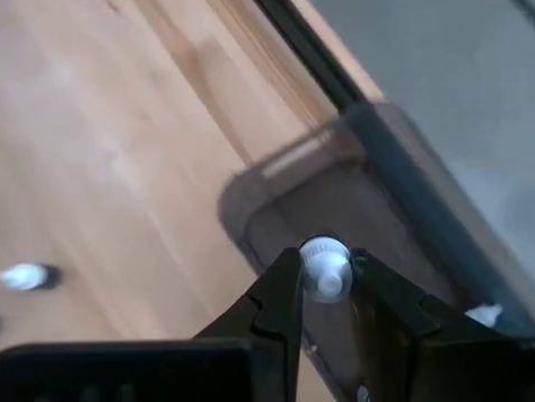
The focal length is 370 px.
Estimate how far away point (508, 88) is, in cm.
134.1
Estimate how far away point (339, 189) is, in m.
0.303
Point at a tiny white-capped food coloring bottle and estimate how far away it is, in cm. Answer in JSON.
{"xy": [323, 267], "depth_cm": 9.6}
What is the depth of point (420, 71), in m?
1.328
